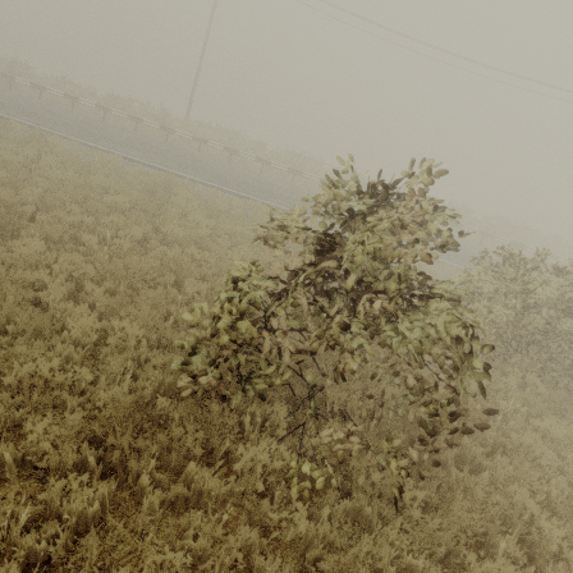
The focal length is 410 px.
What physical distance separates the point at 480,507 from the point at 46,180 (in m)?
12.0

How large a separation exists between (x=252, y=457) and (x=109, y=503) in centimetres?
149

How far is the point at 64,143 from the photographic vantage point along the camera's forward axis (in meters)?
16.5

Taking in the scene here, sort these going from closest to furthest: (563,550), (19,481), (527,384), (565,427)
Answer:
1. (19,481)
2. (563,550)
3. (565,427)
4. (527,384)

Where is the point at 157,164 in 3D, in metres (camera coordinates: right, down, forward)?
(-5.62, -5.39, 17.58)

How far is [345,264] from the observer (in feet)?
14.3

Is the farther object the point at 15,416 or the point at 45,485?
the point at 15,416

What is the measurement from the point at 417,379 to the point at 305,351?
1.42 metres

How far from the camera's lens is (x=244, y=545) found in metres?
4.16

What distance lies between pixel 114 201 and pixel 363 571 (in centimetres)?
1012

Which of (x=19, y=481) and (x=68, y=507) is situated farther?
(x=19, y=481)

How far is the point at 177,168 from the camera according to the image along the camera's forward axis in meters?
17.9

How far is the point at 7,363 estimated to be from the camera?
4905 millimetres

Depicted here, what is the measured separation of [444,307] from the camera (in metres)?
4.54

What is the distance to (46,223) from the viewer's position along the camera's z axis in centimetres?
876

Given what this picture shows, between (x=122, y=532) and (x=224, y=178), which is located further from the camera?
(x=224, y=178)

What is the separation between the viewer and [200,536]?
3.99 metres

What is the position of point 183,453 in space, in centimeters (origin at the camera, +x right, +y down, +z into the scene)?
(-116, 185, 472)

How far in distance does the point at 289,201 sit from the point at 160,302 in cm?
1233

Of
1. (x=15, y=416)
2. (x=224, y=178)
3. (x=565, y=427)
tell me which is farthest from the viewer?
(x=224, y=178)

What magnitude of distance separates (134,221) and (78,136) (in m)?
10.3

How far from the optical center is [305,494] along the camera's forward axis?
4.61 m
